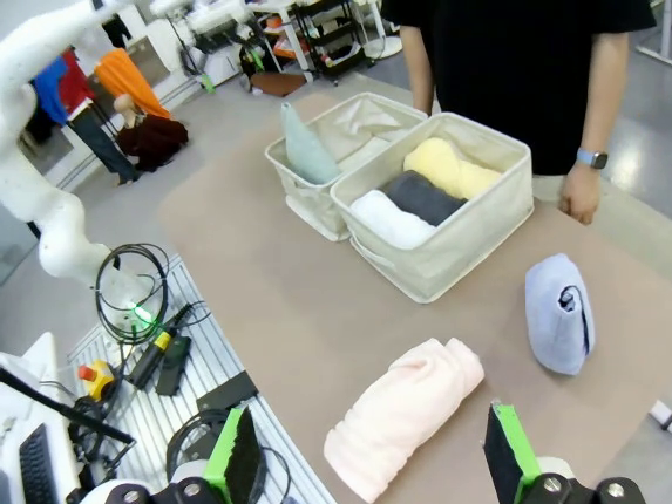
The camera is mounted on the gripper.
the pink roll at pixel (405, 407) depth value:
0.506m
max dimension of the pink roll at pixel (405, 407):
0.237m
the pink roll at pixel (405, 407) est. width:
0.099m
